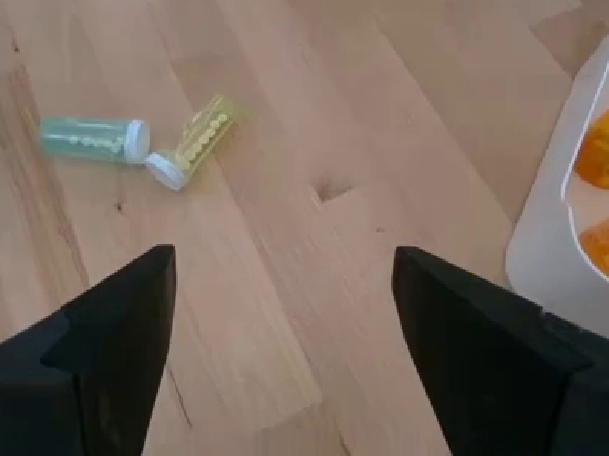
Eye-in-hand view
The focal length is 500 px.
Guess the length of the pale teal bottle located at (89, 138).
A) 30 millimetres
B) 66 millimetres
C) 45 millimetres
D) 97 millimetres
Answer: B
Tell me the width of the pale teal bottle located at (89, 138) in the real world.
A) 103 millimetres
B) 23 millimetres
C) 49 millimetres
Answer: B
how far is the pale teal bottle located at (89, 138) from the yellow-green bottle located at (172, 165) in real life
A) 100 millimetres
B) 183 millimetres
C) 30 millimetres
D) 55 millimetres
Answer: D
